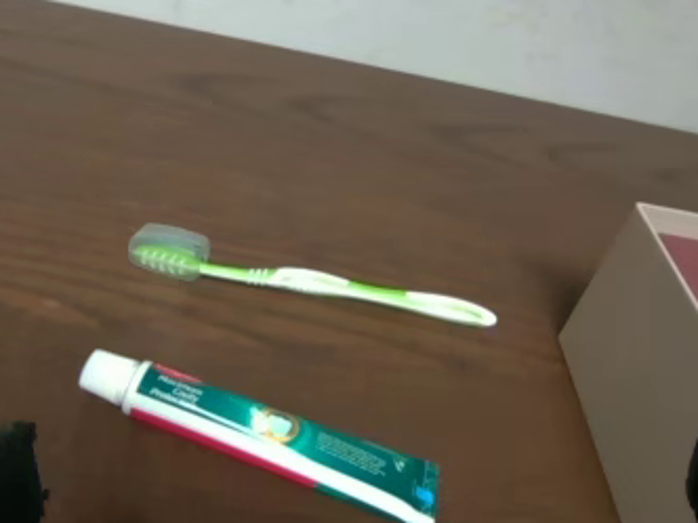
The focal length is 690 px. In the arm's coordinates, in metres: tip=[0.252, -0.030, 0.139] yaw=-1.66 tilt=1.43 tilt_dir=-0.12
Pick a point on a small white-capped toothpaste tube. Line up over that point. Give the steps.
Small white-capped toothpaste tube: pixel (335, 463)
Where the gripper would land: below the picture
Offset right in the picture ≈ 0.031 m
Offset up in the picture ≈ 0.099 m
Picture right, in the arm's axes = (cos(yaw), sin(yaw)) = (cos(-1.66), sin(-1.66)) = (-0.089, -0.996)
Picture up, in the arm's axes = (-sin(yaw), cos(yaw)) = (0.996, -0.089)
Move = offset right × picture right + offset up × picture up = 0.031 × (-0.089, -0.996) + 0.099 × (0.996, -0.089) = (0.096, -0.040) m
Goal = tip + move = (0.252, -0.030) + (0.096, -0.040) = (0.348, -0.070) m
Distance to move = √(0.096² + (-0.040)²) = 0.104 m
Lined up before moving (within 0.02 m)? 0.104 ≥ 0.02, so no
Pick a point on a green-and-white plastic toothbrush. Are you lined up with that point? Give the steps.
Green-and-white plastic toothbrush: pixel (167, 250)
Where the gripper would land: below the picture
Offset right in the picture ≈ -0.056 m
Offset up in the picture ≈ 0.203 m
Picture right, in the arm's axes = (cos(yaw), sin(yaw)) = (cos(-1.66), sin(-1.66)) = (-0.089, -0.996)
Picture up, in the arm's axes = (-sin(yaw), cos(yaw)) = (0.996, -0.089)
Move = offset right × picture right + offset up × picture up = -0.056 × (-0.089, -0.996) + 0.203 × (0.996, -0.089) = (0.207, 0.038) m
Goal = tip + move = (0.252, -0.030) + (0.207, 0.038) = (0.459, 0.008) m
Distance to move = √(0.207² + 0.038²) = 0.210 m
Lined up (within 0.02 m)? 0.210 ≥ 0.02, so no
